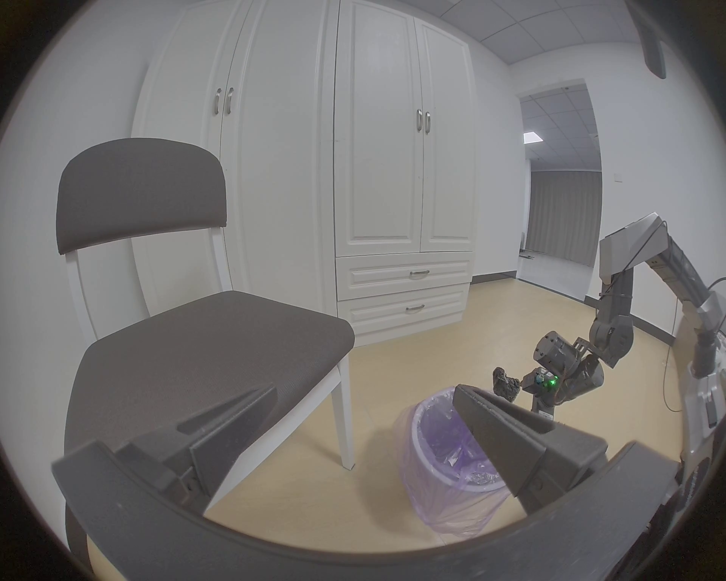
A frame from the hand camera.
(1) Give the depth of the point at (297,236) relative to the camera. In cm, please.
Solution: Approx. 67.8 centimeters
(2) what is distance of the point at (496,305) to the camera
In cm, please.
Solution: Approx. 139.5 centimeters
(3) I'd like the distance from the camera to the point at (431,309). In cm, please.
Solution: Approx. 102.7 centimeters
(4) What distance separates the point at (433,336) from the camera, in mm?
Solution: Approx. 1030 millimeters
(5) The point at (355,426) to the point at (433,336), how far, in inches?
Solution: Approx. 26.2 inches
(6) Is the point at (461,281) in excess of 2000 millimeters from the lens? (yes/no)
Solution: No
